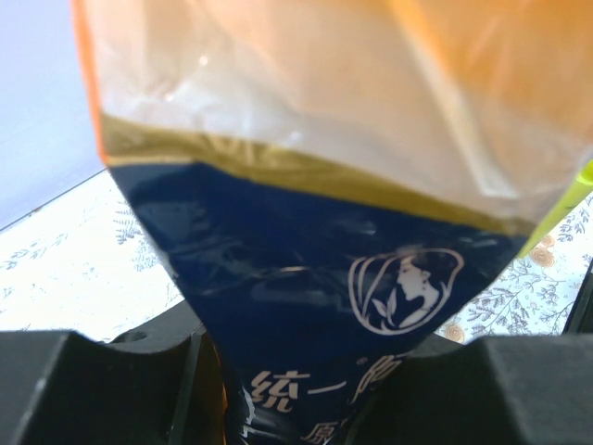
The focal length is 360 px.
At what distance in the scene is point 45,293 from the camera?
1.610 feet

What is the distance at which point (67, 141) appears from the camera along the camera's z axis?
57.3cm

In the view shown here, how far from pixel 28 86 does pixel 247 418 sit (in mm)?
586

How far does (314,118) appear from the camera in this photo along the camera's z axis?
0.04 m

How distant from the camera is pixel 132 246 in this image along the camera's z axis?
543 millimetres

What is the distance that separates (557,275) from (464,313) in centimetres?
18.1

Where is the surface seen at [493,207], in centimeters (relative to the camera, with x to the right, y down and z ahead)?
(2.7, -0.2, 4.7)

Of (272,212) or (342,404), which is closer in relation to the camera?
(272,212)

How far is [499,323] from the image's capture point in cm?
50.5

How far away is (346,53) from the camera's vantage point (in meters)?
0.04

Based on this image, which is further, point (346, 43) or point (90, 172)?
point (90, 172)

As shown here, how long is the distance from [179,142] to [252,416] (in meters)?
0.06

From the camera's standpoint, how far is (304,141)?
4.3cm

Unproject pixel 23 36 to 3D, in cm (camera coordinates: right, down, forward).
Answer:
(-33.6, -23.9, 45.4)

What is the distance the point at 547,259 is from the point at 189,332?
0.66 meters

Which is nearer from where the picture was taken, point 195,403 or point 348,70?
point 348,70

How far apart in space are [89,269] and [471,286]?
56.1cm

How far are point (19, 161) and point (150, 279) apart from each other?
266mm

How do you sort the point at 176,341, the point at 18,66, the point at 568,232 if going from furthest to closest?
the point at 568,232 > the point at 18,66 > the point at 176,341

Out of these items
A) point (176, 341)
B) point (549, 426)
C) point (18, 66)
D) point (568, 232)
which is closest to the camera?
point (549, 426)

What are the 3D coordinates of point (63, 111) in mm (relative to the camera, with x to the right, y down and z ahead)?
(-341, -172, 542)

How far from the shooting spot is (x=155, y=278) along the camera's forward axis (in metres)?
0.51

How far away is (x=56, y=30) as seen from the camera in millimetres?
478
